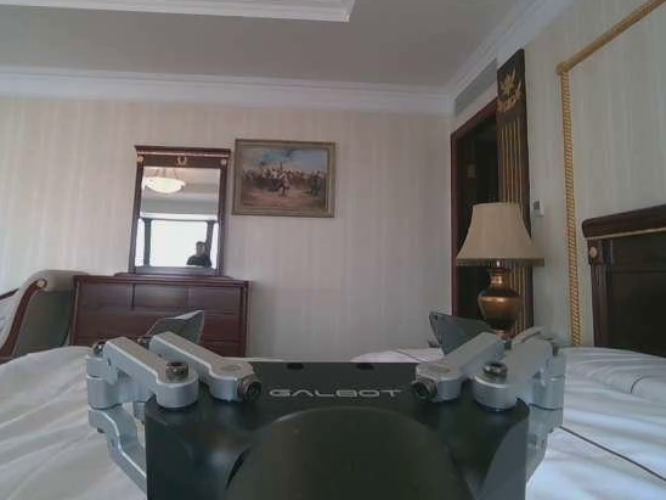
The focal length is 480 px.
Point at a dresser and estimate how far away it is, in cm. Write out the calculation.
Pixel: (122, 304)
Edge pixels: (74, 307), (246, 317)
Size in pixels = sqrt((246 - 74)**2 + (317 - 307)**2) = 172 px
Actual size ~ 112.1 cm
Depth = focal length * actual size / size in pixels = 480 * 112.1 / 172 = 312.8 cm
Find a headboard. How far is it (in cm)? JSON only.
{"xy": [639, 247], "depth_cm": 173.2}
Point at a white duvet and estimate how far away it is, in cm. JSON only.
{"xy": [3, 432], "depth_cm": 81.4}
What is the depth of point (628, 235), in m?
1.771
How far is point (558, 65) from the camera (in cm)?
231.7
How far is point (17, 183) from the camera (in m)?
3.605
